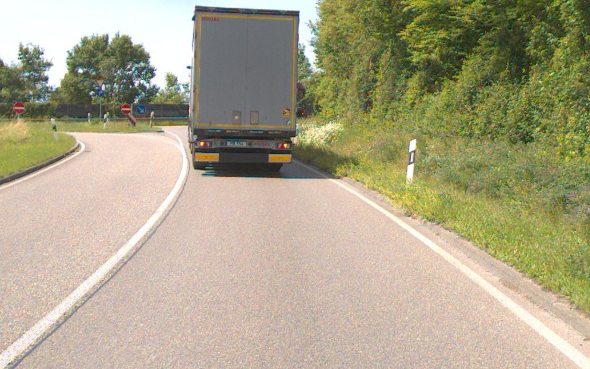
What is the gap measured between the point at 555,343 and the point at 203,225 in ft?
25.7

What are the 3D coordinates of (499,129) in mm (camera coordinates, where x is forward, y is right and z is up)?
(23621, 5097, 1297)

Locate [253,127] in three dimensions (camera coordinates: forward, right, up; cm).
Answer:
(2322, -99, 131)

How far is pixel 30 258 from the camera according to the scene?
34.4 ft

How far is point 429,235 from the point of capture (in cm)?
1278

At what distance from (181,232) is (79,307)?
501 centimetres

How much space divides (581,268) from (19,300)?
485 cm

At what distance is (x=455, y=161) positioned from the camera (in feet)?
75.7

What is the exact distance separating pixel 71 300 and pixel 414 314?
9.32ft

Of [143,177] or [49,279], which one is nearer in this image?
[49,279]

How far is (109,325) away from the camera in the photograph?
7.18m

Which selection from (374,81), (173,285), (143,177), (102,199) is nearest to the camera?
(173,285)

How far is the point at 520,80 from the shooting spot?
2589cm

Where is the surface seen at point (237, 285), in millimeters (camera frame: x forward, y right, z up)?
(8762, -511, -862)

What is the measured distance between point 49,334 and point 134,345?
26.1 inches

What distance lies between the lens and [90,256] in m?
10.5

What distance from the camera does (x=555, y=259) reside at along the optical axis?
9.35m

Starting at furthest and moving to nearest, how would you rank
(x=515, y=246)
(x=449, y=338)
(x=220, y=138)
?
(x=220, y=138) → (x=515, y=246) → (x=449, y=338)

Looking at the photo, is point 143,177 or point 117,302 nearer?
point 117,302

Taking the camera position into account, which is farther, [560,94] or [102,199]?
[560,94]

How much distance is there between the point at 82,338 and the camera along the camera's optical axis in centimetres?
674

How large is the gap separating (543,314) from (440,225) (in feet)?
18.4

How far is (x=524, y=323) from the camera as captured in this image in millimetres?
7285
